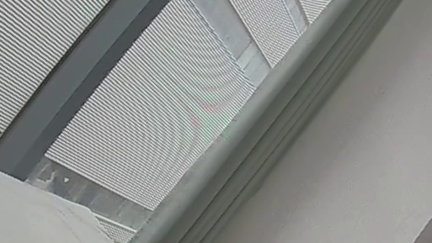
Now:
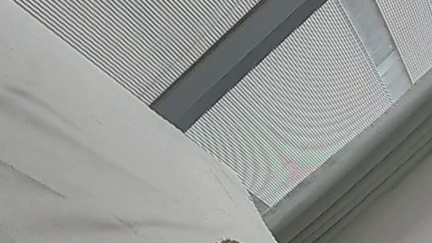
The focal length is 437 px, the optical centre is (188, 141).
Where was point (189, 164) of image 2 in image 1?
[27, 218]
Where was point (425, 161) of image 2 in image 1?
[284, 159]
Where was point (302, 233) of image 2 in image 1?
out of view
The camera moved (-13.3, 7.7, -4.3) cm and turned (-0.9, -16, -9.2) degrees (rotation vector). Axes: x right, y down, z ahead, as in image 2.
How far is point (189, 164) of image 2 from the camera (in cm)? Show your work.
In image 1: (27, 218)
Lens distortion: too large to triangulate
Depth ~ 125.6 cm
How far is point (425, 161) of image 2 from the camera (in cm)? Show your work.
In image 1: (284, 159)
Lens distortion: too large to triangulate
Depth ~ 199.4 cm
